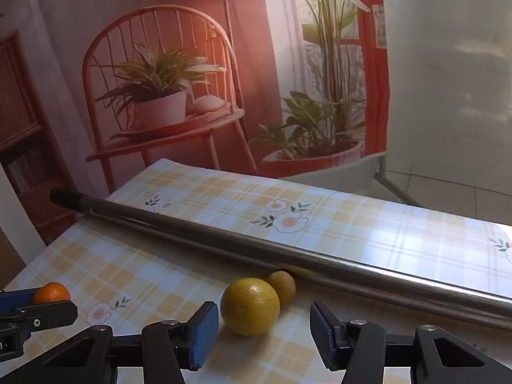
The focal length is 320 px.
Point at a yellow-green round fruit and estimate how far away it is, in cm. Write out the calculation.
Location: (251, 305)
Opposite edges: (250, 277), (250, 335)
Apparent size = 335 − 277 = 58 px
True size ≈ 4.4 cm
Depth = focal length × true size / apparent size = 320 × 4.4 / 58 = 24.3 cm
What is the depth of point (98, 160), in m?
0.802
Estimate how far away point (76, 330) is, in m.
0.276
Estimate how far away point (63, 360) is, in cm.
6.7
